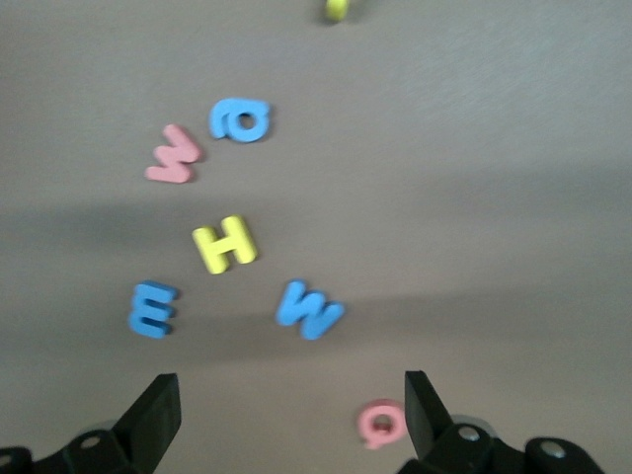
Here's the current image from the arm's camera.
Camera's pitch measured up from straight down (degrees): 13
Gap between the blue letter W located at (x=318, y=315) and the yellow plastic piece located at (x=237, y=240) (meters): 0.027
